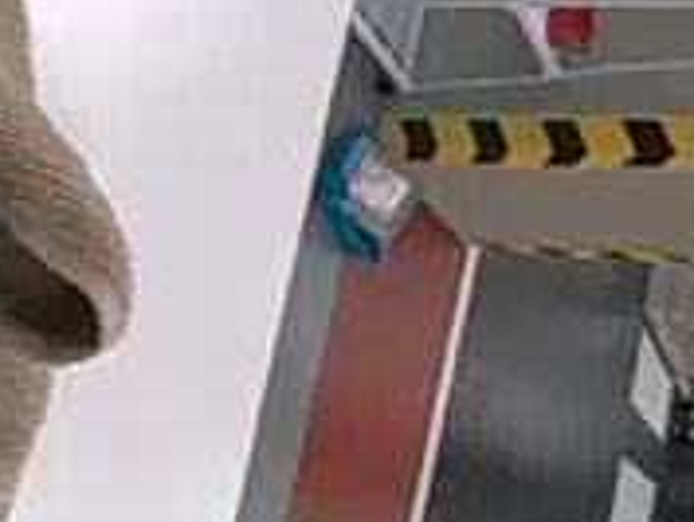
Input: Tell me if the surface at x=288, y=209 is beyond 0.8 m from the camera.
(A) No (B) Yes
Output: A
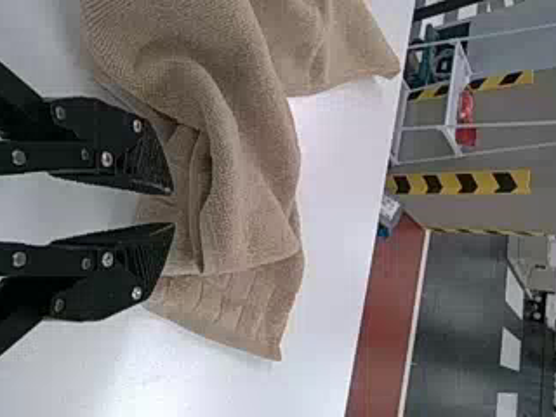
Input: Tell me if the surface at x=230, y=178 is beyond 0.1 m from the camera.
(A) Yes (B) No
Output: A
